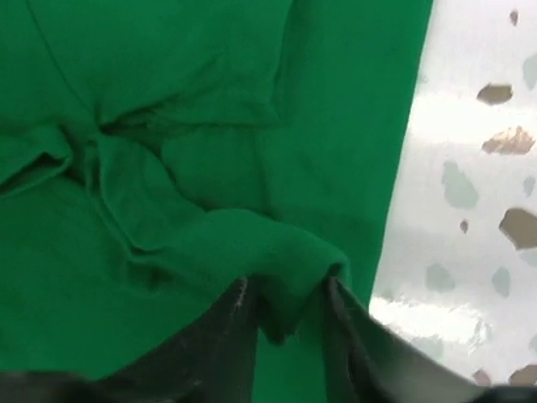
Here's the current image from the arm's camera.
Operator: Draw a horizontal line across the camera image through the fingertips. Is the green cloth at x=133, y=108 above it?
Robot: yes
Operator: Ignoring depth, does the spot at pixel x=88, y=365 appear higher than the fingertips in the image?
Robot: no
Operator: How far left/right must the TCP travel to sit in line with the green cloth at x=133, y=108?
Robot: 5.8 cm left
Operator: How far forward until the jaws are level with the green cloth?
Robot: 7.7 cm
